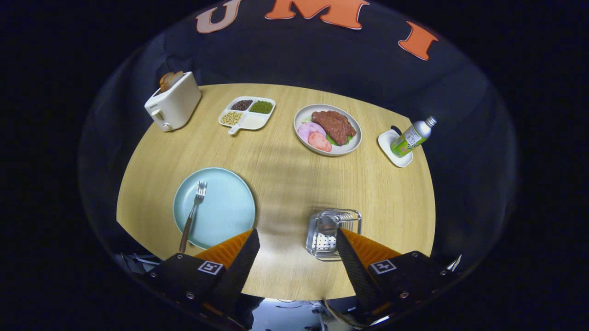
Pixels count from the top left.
Looking through the camera, the spot at pixel (x=248, y=164) is about 34.7 centimeters away.
The spot at pixel (x=285, y=207) lies at roughly 31.5 centimeters from the camera.
From where the picture was taken, the spot at pixel (x=390, y=181) is about 36.8 centimeters away.
